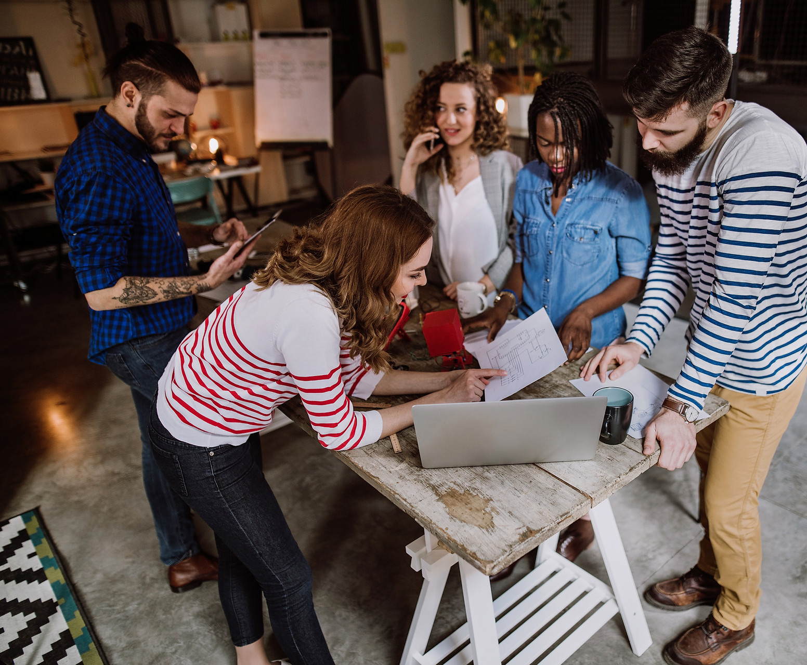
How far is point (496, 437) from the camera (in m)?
1.15
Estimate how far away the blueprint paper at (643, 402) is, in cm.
142.8
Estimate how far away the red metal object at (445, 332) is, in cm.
157.8
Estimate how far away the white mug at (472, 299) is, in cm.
183.6
